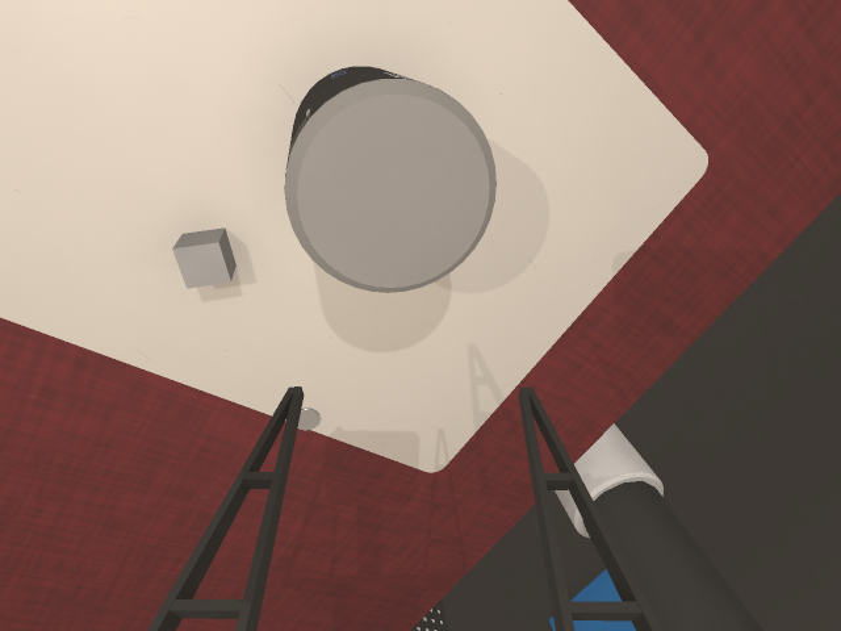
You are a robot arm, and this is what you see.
Which direction, left or right, aligns the end effector with the coin? Answer in JSON. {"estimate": "left"}
How far does the can sit from the gripper fingertips? Measure in centimeters. Answer in JSON. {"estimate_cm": 7.2}
Along the line the hand is pointing, how far ahead of the fingertips does the block lie? Measure in centimeters. Answer in JSON. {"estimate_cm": 11.6}
